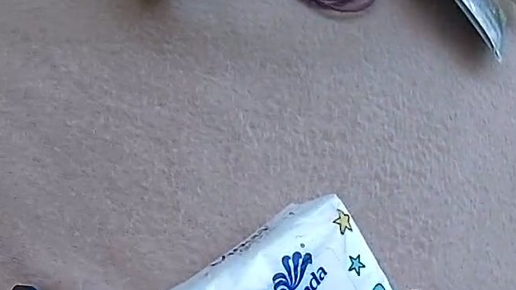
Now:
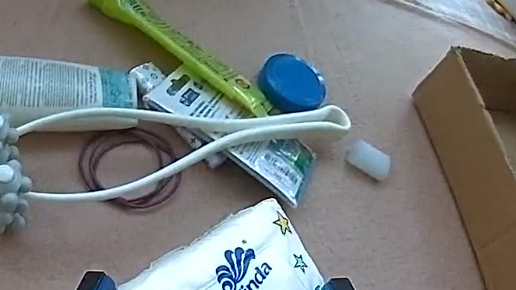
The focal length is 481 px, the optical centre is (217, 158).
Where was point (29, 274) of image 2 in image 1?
[177, 61]
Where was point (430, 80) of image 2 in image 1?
out of view
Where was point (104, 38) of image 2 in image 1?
out of view
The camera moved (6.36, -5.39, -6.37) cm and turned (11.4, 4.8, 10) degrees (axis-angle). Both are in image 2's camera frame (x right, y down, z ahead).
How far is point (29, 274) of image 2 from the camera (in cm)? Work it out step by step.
Match in image 1: (177, 61)
Lens distortion: too large to triangulate
Estimated depth ≈ 21.7 cm
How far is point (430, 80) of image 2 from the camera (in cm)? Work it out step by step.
Match in image 1: out of view, so can't triangulate
Estimated depth ≈ 36.6 cm
